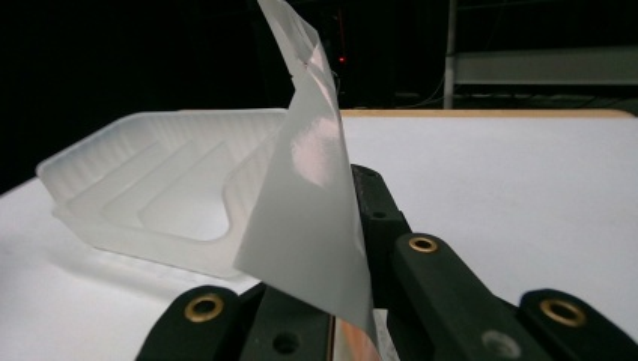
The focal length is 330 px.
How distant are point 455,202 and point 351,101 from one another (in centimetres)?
191.2

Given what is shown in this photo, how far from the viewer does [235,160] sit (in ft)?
1.168

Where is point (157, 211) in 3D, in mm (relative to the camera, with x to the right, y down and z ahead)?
(-138, 26, 279)

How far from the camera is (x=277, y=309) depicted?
58 mm

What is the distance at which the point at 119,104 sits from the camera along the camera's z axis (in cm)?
122.9

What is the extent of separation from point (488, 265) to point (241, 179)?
0.193 meters

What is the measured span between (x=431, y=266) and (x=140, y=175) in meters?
0.375

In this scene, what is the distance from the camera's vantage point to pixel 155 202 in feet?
0.908

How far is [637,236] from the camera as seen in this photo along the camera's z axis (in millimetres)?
238

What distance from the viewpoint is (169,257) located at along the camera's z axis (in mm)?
270

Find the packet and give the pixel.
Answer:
[312,188]

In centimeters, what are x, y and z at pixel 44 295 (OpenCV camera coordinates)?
(-25.1, 10.5, 29.8)

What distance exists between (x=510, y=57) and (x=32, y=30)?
69.06 inches

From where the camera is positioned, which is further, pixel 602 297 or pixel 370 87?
pixel 370 87

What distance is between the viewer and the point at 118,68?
1.210 meters

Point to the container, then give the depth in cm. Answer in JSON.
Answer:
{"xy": [158, 196], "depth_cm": 27.9}

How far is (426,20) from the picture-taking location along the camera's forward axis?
177.2cm

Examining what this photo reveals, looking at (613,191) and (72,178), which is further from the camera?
(72,178)

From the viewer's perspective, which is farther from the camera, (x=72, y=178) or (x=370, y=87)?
(x=370, y=87)
